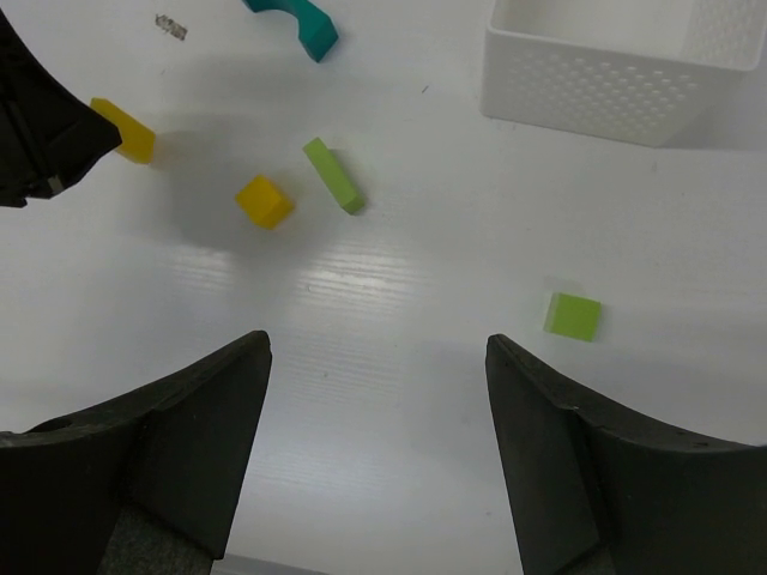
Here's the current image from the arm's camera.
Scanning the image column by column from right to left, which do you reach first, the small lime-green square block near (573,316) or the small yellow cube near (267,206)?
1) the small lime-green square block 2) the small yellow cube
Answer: 1)
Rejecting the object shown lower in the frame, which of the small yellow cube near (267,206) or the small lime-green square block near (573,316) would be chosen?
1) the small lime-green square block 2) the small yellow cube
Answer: 2)
